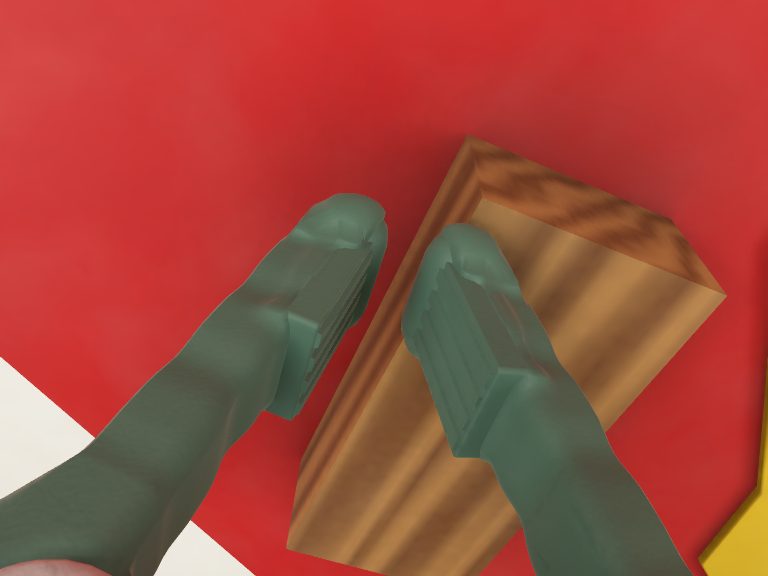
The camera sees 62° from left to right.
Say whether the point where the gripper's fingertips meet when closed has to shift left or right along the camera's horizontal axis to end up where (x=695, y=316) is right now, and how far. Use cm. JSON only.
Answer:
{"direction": "right", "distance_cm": 6.7}

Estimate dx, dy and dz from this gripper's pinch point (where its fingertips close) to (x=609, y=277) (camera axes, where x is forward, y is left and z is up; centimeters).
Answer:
(0.2, -4.6, -0.2)

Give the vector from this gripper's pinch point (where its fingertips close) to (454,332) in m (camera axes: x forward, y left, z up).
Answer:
(-0.020, -0.010, -0.012)

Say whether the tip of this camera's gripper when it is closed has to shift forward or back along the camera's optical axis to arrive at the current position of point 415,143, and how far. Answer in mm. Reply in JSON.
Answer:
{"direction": "forward", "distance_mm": 22}

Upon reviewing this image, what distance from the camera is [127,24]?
143mm

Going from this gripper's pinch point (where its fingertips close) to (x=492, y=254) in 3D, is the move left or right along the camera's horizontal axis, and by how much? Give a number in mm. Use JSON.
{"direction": "right", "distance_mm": 18}

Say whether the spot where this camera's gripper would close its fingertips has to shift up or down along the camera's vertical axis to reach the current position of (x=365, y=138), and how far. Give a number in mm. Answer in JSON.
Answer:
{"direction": "up", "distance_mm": 33}

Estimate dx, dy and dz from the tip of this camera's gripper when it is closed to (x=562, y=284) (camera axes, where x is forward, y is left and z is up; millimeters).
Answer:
(3, -36, -4)

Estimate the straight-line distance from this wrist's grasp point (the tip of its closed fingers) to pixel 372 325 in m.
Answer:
0.053

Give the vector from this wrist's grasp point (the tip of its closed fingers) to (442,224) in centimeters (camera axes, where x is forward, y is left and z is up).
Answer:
(1.4, -1.1, 1.1)

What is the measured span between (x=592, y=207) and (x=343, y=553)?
12.7cm

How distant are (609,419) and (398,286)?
0.064 metres

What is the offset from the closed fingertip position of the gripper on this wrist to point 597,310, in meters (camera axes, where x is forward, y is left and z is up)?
(0.007, -0.045, -0.009)

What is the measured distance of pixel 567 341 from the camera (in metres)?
0.148

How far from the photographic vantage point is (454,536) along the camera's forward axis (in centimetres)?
19.1

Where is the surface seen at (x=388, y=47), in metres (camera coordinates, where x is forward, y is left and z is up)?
(0.145, -0.001, 0.055)

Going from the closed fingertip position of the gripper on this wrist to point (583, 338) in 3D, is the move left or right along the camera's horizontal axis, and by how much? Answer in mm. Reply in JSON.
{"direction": "right", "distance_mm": 44}

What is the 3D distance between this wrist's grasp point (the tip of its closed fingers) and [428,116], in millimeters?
42

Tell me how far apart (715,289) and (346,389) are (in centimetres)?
10.3

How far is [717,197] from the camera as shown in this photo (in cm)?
16.5
